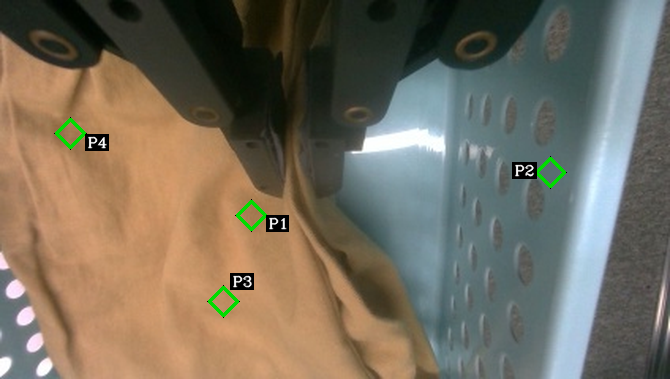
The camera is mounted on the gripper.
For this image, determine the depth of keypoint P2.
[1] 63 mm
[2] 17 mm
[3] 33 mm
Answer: [1] 63 mm
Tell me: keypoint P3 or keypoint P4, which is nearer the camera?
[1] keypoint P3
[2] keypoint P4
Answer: [2] keypoint P4
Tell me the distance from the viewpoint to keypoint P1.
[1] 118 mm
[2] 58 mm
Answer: [1] 118 mm
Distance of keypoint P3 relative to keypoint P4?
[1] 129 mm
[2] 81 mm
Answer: [2] 81 mm
